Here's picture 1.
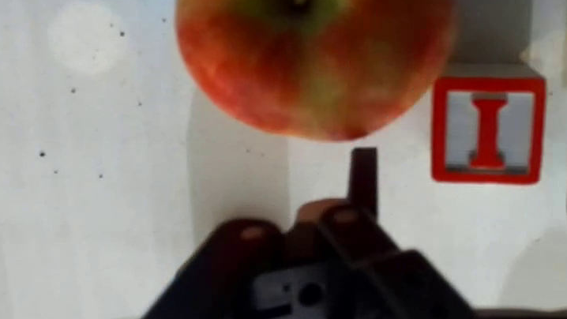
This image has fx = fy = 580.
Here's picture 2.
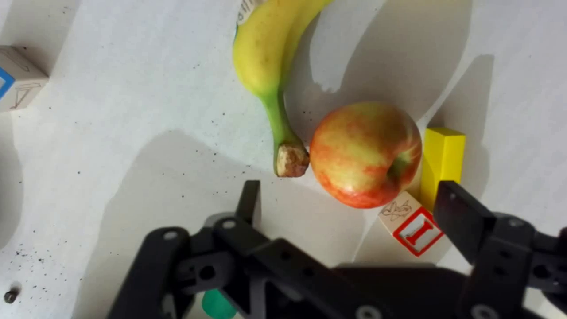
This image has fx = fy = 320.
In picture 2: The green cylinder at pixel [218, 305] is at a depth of 23.8 cm.
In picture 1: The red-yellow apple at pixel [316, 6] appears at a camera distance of 12.9 cm.
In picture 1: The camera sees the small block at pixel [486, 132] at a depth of 14.4 cm.
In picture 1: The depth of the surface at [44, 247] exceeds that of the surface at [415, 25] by 10.5 cm.
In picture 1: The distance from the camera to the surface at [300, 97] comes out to 13.0 cm.
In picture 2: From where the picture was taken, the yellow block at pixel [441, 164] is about 22.3 cm away.
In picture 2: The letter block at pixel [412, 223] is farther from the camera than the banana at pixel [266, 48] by 4.3 cm.
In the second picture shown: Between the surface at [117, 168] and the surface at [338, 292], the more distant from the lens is the surface at [117, 168].
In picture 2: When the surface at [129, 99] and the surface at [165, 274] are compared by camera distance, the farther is the surface at [129, 99].
